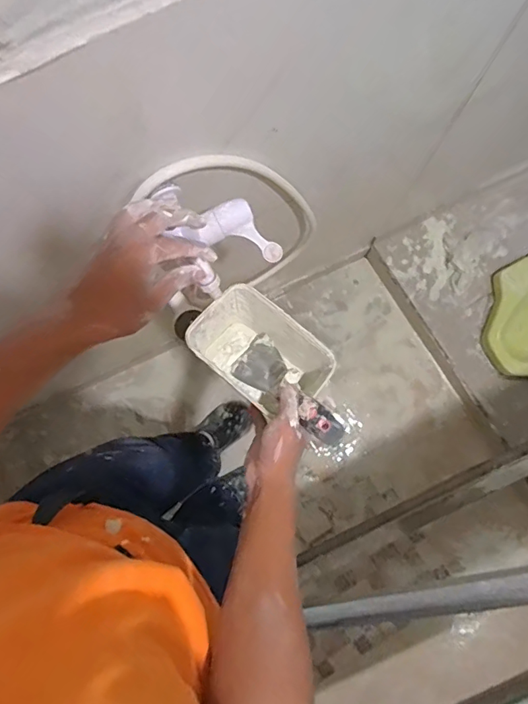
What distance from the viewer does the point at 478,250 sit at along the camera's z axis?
1319 millimetres

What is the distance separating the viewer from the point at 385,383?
54.95 inches

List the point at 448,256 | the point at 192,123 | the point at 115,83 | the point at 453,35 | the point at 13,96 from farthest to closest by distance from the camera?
the point at 448,256 → the point at 453,35 → the point at 192,123 → the point at 115,83 → the point at 13,96

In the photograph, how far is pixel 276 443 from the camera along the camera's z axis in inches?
21.07

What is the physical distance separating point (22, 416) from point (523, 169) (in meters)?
1.519

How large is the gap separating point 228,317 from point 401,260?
840mm

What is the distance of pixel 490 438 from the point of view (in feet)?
4.163

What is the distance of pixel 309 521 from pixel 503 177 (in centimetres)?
107.6

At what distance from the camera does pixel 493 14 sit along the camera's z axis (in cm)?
55.1

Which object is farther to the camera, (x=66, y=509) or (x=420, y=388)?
(x=420, y=388)

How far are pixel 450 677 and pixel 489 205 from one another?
1304mm

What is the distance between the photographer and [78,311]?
40.9 cm

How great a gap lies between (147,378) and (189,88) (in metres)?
1.031

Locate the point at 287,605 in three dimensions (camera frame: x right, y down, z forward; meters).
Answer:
(0.022, 0.238, 0.452)

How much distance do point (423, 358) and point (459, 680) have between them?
868 millimetres

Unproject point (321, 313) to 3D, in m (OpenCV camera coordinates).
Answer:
(0.165, -0.110, 1.403)

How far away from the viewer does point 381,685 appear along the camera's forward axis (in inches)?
55.39

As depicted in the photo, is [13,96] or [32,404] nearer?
[13,96]

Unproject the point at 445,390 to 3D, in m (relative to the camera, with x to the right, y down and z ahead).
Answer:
(0.512, 0.111, 1.368)

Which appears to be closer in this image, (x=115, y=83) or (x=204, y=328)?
(x=115, y=83)

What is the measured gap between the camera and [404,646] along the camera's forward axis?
4.408 feet

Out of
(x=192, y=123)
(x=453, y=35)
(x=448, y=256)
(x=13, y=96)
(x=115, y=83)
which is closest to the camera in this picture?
(x=13, y=96)

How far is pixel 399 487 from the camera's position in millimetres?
1351
